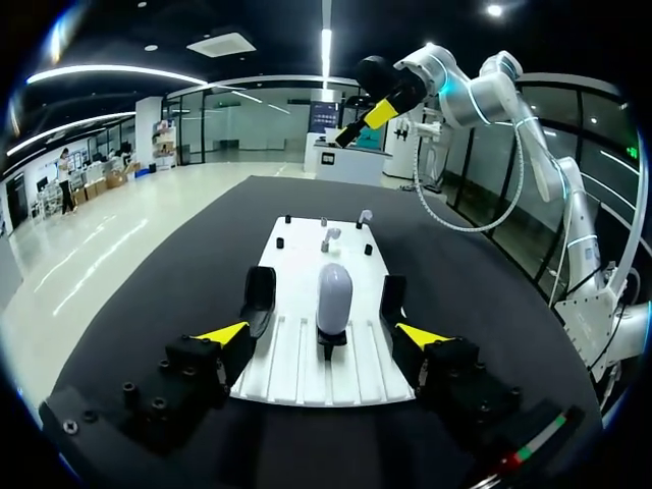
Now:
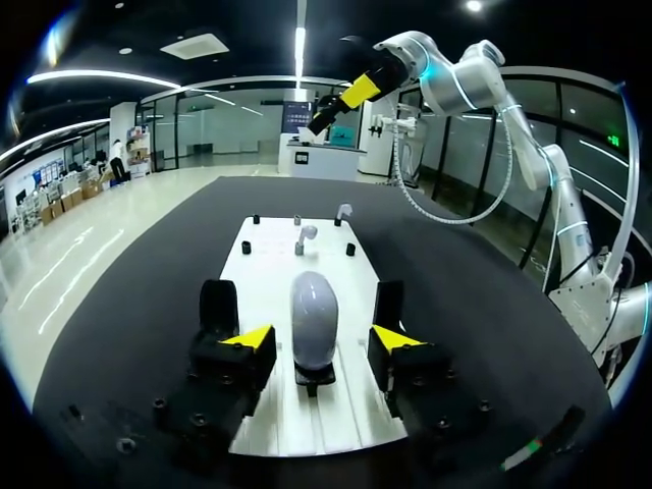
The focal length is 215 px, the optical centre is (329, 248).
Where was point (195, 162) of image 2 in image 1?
[221, 157]
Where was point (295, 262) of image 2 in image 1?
[321, 256]
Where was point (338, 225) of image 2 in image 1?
[359, 228]
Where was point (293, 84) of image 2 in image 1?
[320, 84]
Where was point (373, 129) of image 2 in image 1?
[399, 133]
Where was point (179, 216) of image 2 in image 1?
[215, 212]
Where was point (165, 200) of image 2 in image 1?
[191, 193]
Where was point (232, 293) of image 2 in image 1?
[272, 277]
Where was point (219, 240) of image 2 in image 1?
[255, 236]
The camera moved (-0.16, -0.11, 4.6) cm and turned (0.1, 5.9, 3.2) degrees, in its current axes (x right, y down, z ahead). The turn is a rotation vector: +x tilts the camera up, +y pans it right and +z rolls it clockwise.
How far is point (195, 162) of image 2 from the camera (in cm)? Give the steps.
Same point in image 1: (221, 157)
Lens distortion: too large to triangulate
Depth by eye: about 406.7 cm
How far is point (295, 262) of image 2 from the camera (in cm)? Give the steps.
Same point in image 1: (321, 256)
Lens distortion: small
Corrected for the turn = (321, 256) rotated by (-0.1, -5.9, -3.2) degrees = (299, 258)
Parallax in x = 299 - 295 = 4 px, too small to triangulate
Depth by eye: about 23.5 cm
